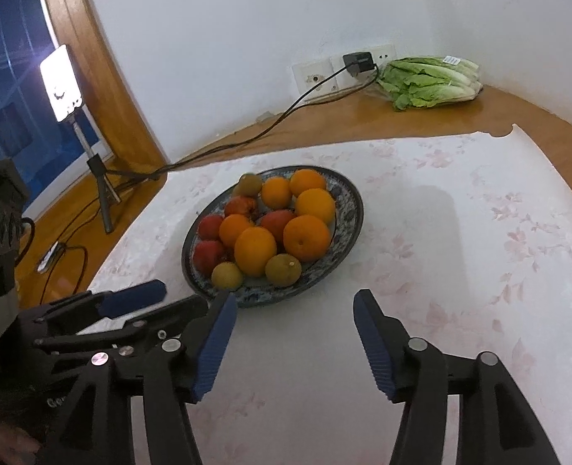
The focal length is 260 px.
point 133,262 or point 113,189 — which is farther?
point 113,189

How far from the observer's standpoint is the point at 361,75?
1.634 feet

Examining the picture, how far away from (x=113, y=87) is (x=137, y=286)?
0.457 m

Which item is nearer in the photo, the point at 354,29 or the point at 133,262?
the point at 133,262

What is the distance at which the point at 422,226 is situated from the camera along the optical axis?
192mm

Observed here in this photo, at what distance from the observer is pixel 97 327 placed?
0.740 ft

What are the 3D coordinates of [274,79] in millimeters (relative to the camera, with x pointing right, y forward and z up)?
(-27, 479, 326)

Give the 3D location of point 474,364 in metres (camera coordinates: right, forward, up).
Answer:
(0.061, 0.059, -0.044)

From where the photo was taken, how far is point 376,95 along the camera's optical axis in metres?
0.404

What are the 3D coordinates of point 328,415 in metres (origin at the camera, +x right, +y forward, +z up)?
(0.024, 0.121, -0.107)

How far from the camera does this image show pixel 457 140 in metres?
0.252

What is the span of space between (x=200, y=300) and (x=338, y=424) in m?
0.109

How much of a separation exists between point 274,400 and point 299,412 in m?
0.018

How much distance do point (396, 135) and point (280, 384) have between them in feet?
1.084

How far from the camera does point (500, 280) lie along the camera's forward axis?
0.435 feet

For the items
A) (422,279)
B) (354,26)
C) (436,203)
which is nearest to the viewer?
(422,279)

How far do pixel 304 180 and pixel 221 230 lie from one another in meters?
0.086

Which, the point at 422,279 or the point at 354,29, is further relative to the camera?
the point at 354,29

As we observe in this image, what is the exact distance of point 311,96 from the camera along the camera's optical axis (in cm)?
51.3

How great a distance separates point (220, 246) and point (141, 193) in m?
0.380

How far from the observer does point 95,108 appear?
1.251ft

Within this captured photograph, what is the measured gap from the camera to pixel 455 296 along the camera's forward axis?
5.61 inches

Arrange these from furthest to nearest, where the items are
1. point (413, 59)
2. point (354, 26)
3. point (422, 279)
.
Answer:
point (354, 26)
point (413, 59)
point (422, 279)
